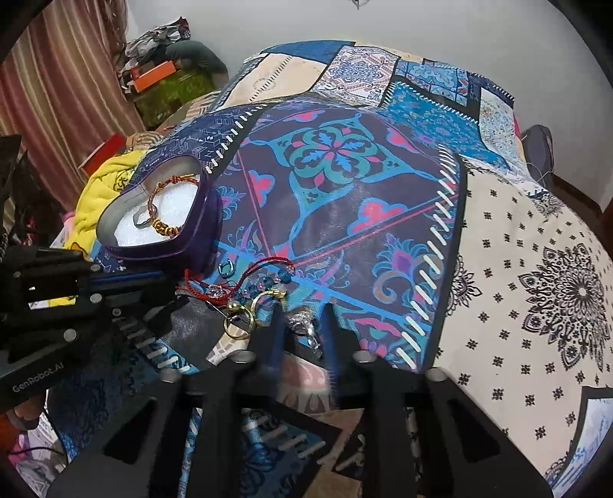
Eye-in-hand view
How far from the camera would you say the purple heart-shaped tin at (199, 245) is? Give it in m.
0.137
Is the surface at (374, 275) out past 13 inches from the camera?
nope
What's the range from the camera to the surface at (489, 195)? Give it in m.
0.133
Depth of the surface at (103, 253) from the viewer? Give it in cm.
16.1
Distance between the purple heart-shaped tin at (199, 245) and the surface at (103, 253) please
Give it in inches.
4.7
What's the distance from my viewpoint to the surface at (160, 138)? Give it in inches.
29.5
